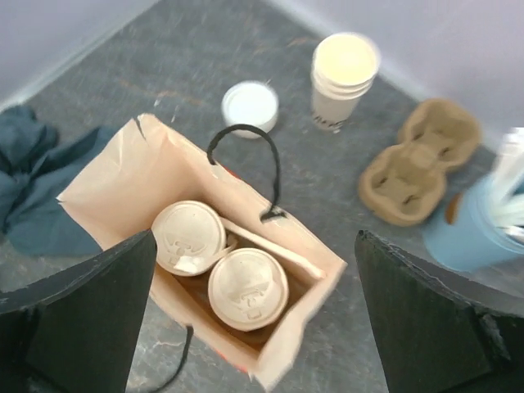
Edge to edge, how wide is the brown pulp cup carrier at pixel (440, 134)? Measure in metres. 0.088
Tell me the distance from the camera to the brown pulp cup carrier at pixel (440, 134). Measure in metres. 0.577
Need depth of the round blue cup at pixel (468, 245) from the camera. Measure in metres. 0.462
